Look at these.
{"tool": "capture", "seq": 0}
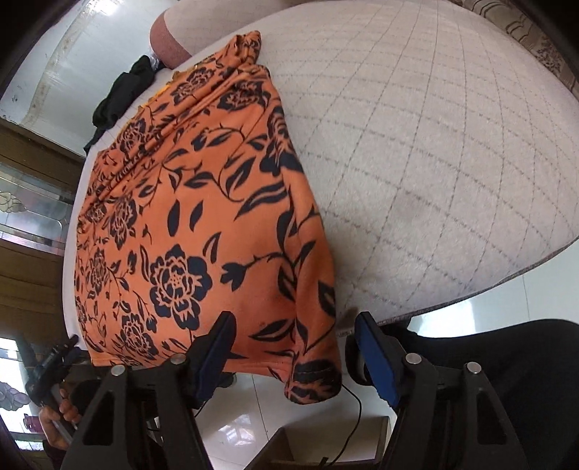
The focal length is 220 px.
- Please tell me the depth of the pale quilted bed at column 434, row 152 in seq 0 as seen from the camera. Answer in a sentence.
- The pale quilted bed at column 434, row 152 in seq 0 has a depth from the camera of 116 millimeters.
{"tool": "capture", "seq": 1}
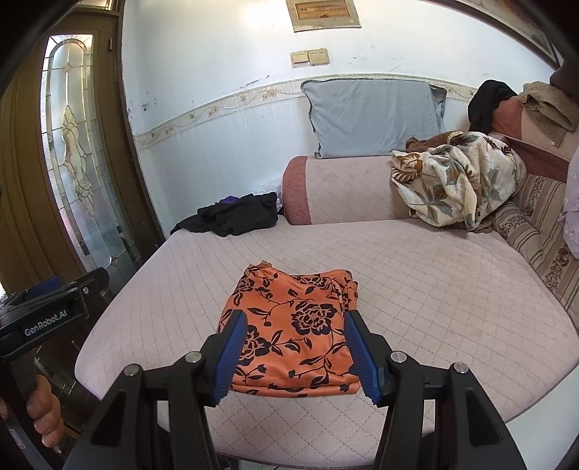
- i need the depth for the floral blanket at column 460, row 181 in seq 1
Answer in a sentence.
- Relative to the camera, the floral blanket at column 460, row 181 in seq 1 sits at a depth of 498 millimeters.
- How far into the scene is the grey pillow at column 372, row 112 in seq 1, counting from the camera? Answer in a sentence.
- The depth of the grey pillow at column 372, row 112 in seq 1 is 729 millimeters.
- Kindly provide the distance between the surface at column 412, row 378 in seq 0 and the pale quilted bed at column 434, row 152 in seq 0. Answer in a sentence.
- A string stretched from the surface at column 412, row 378 in seq 0 to the pale quilted bed at column 434, row 152 in seq 0 would measure 138 millimeters.
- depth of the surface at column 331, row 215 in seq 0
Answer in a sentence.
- The depth of the surface at column 331, row 215 in seq 0 is 138 millimeters.
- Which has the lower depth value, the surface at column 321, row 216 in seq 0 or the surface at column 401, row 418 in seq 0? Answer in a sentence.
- Of the surface at column 321, row 216 in seq 0 and the surface at column 401, row 418 in seq 0, the one in front from the camera's view is the surface at column 401, row 418 in seq 0.
